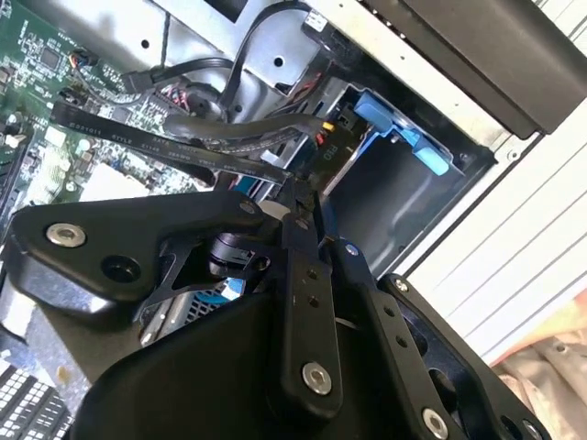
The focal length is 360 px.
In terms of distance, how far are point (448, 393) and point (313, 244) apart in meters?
0.05

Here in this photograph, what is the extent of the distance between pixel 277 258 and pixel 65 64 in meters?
0.26

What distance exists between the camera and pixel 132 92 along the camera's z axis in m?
0.25

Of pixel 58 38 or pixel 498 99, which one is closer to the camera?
pixel 498 99

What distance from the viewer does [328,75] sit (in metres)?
0.19

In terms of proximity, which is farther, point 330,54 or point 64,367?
point 330,54

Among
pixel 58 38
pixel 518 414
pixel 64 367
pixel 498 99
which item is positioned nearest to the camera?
pixel 64 367

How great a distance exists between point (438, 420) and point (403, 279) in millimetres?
56

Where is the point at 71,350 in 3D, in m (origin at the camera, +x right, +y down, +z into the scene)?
(-0.037, 0.022, 0.061)

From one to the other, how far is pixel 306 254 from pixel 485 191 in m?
0.10

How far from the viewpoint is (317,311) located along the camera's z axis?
0.08 metres

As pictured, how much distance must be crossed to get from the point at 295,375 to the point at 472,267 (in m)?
0.35

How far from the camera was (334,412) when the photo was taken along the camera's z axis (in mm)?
61

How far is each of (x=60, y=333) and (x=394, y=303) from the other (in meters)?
0.08

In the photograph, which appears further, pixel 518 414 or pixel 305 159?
pixel 305 159

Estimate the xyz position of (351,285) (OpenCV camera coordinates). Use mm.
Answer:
(17, 19, 103)

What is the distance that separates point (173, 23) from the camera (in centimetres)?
26.5

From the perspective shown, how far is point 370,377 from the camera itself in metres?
0.08

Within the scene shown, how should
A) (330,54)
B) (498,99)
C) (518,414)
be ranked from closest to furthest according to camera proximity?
(518,414) → (498,99) → (330,54)

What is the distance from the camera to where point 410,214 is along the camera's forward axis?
193mm

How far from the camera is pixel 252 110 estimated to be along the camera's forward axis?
290 millimetres

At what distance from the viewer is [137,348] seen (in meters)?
0.07

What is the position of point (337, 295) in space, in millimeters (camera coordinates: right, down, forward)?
(13, 23, 108)
